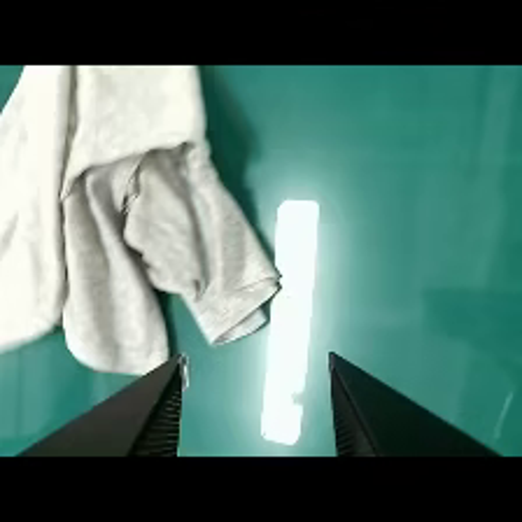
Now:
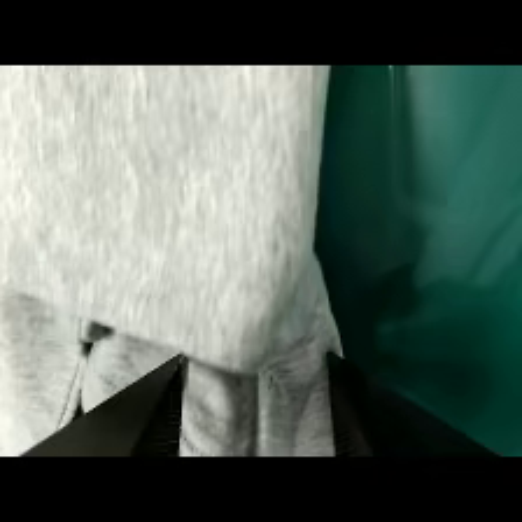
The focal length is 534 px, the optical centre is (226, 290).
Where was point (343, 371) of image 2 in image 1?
on the gripper
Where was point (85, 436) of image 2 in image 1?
on the gripper
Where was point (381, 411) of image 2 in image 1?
on the gripper
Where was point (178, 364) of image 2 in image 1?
on the gripper
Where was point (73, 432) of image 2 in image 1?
on the gripper
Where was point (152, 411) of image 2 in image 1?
on the gripper
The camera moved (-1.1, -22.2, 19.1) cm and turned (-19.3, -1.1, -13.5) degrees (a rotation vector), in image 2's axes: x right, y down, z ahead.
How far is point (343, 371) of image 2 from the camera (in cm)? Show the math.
Match in image 1: it moves with the camera, so can't triangulate
Estimated depth ~ 15.4 cm
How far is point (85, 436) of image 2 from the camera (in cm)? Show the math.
Match in image 1: it moves with the camera, so can't triangulate
Estimated depth ~ 11.1 cm
